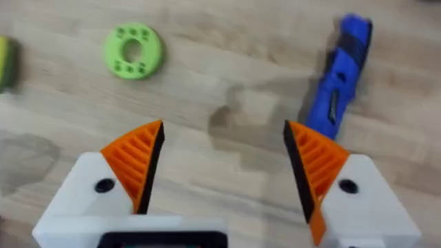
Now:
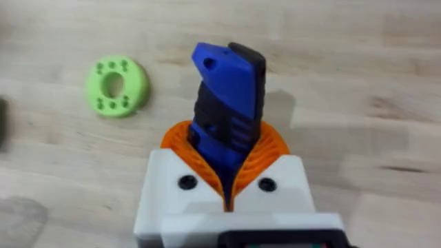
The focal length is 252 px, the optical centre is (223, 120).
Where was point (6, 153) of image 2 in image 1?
[19, 94]
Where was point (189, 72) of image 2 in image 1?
[202, 49]
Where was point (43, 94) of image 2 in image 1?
[58, 43]
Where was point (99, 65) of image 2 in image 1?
[120, 29]
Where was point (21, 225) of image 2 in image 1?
[35, 159]
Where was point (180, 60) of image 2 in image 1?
[196, 37]
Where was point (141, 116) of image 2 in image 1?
[153, 81]
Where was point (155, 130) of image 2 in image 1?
[164, 97]
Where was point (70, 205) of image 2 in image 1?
[81, 149]
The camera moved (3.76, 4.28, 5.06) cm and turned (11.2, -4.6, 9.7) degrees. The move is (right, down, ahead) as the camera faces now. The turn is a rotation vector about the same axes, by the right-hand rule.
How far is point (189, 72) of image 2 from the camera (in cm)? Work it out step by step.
Match in image 1: (202, 49)
Lens distortion: small
With the camera's turn undone = (202, 49) rotated by (-11.2, 4.6, -9.7) degrees = (215, 103)
Disparity in y = 103 − 72 = 31 px
Pixels from centre = 103 − 120 = -17 px
Depth = (focal length × move down − pixels from centre × move ahead) / disparity = (252 × 4.28 − (-17) × 5.06) / 31 = (1078.56 − (-86.02)) / 31 = 1164.58 / 31 = 37.6 cm
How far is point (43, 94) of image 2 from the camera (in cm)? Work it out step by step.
Match in image 1: (58, 43)
Lens distortion: small
With the camera's turn undone = (58, 43) rotated by (-11.2, 4.6, -9.7) degrees = (84, 121)
Disparity in x = 84 − 43 = 41 px
Pixels from centre = 84 − 223 = -139 px
Depth = (focal length × move right − pixels from centre × move ahead) / disparity = (252 × 3.76 − (-139) × 5.06) / 41 = (947.52 − (-703.34)) / 41 = 1650.86 / 41 = 40.3 cm
